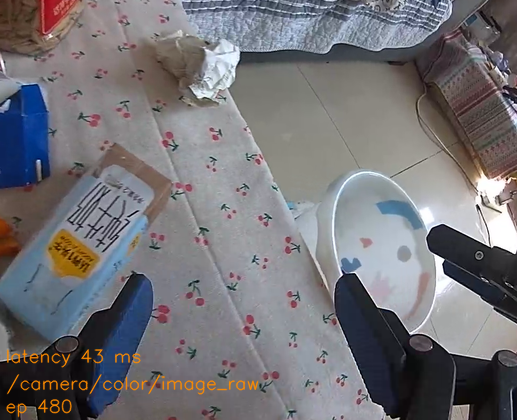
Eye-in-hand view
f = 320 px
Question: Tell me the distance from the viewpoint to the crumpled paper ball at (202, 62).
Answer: 23.7 cm.

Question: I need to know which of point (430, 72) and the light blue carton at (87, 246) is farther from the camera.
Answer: Point (430, 72) is the farther one.

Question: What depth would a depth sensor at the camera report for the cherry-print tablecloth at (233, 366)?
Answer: Roughly 20.6 cm from the viewpoint.

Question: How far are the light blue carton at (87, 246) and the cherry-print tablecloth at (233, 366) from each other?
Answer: Roughly 12.7 cm in a straight line.

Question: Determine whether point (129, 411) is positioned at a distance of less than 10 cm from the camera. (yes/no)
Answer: No.

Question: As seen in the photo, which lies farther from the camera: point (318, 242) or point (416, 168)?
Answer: It would be point (416, 168).

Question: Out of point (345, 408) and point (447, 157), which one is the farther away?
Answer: Point (447, 157) is further.

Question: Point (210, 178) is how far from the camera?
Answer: I'd say 25.5 cm.

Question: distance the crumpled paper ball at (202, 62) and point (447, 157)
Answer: My estimate is 113.9 cm.

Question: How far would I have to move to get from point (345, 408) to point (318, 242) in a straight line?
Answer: Just about 15.1 cm.

